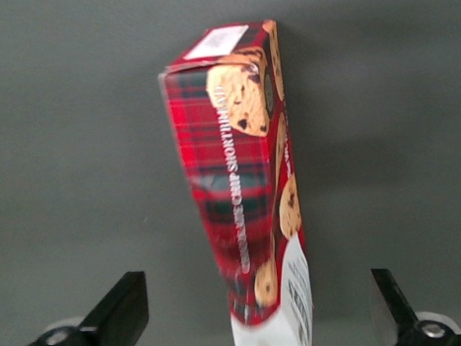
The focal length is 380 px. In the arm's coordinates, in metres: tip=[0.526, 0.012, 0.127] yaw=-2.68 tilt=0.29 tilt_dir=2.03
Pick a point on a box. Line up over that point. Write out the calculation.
Box: at (246, 173)
Where the gripper would land: (257, 247)
Offset right in the picture ≈ -0.002 m
Offset up in the picture ≈ 0.040 m
Picture right, in the arm's axes = (cos(yaw), sin(yaw)) = (cos(-2.68), sin(-2.68)) = (-0.895, -0.445)
Picture up, in the arm's axes = (-sin(yaw), cos(yaw)) = (0.445, -0.895)
Move = offset right × picture right + offset up × picture up = -0.002 × (-0.895, -0.445) + 0.040 × (0.445, -0.895) = (0.020, -0.035) m
Target = tip + move = (0.526, 0.012) + (0.020, -0.035) = (0.546, -0.023) m
Length of the move = √(0.020² + (-0.035)²) = 0.040 m
Lined up before moving (within 0.02 m)? 0.040 ≥ 0.02, so no
